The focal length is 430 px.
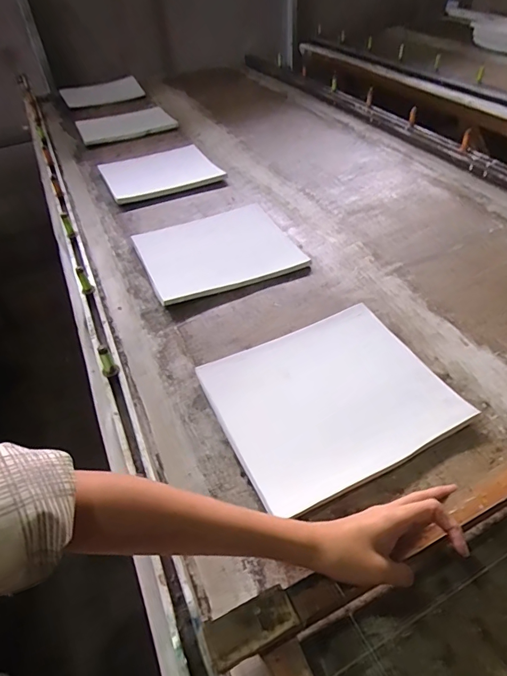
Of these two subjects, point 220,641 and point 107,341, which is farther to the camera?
point 107,341

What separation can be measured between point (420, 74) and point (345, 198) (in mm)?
1004

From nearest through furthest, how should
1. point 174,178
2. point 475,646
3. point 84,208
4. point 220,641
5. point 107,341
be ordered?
point 220,641 < point 475,646 < point 107,341 < point 84,208 < point 174,178

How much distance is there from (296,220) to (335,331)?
0.370 metres

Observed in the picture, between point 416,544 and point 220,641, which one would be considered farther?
point 416,544

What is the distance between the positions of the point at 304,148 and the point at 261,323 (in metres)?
0.673

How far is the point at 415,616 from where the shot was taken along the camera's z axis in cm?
37.8

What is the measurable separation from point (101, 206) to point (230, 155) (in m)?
0.381

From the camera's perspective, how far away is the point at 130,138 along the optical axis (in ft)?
4.186

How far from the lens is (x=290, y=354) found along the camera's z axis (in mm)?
593

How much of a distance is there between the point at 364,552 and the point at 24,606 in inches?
44.70

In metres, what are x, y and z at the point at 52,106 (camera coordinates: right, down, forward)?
(-0.718, -0.827, 1.522)

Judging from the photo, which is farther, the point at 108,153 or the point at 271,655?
the point at 108,153

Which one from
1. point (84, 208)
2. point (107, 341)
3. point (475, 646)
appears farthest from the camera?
point (84, 208)

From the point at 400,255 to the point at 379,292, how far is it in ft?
0.405

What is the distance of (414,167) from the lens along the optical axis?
1.030 m

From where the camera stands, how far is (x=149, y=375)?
0.599 m

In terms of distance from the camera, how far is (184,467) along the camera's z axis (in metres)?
0.494

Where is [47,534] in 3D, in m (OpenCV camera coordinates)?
(-0.133, 0.127, 0.275)

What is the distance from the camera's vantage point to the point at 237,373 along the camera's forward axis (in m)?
0.572

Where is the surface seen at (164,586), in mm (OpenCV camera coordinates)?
(-79, 221, 378)

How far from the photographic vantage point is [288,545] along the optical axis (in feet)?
1.137

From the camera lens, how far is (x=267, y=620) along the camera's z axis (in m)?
0.328
